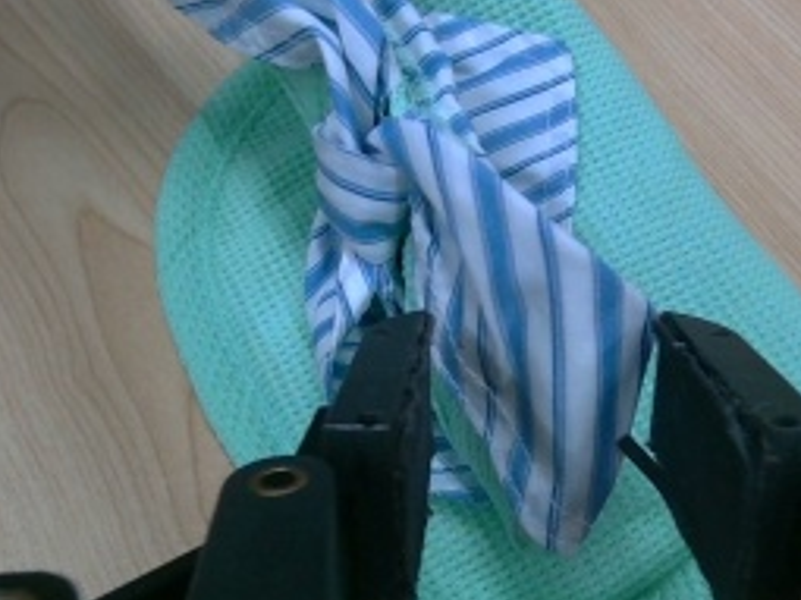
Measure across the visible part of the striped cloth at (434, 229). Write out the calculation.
Physical span ≈ 6.4 cm
Edge pixels: (303, 282), (574, 173)
Span in pixels = √((574 − 303)² + (282 − 173)²) = 292 px
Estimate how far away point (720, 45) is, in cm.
19.9
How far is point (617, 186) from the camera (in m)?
0.15
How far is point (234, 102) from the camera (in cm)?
17.7
